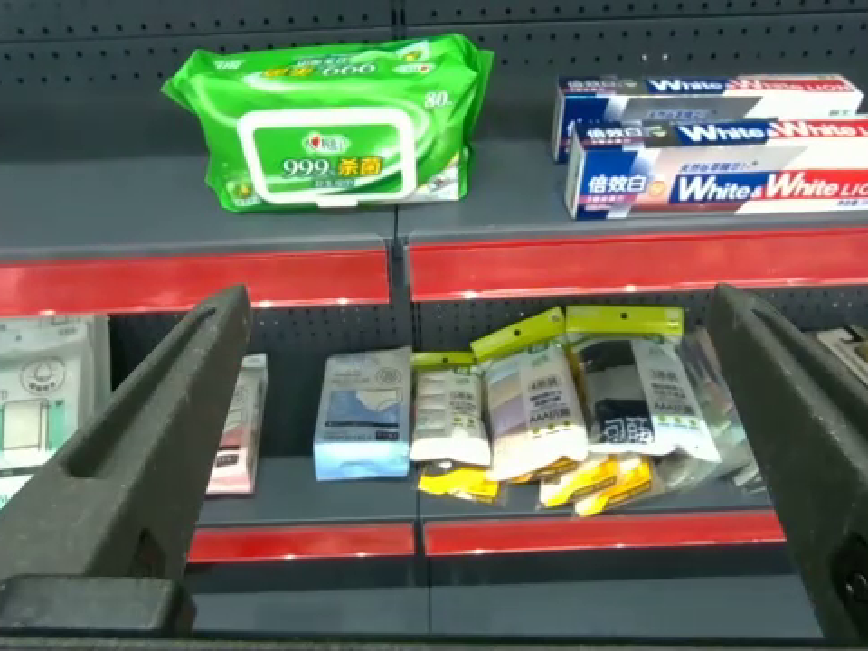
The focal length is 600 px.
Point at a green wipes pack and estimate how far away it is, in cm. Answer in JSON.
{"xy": [337, 123], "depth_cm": 38.9}
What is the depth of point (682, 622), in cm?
94.4
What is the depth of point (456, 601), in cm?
98.6
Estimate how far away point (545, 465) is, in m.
0.712
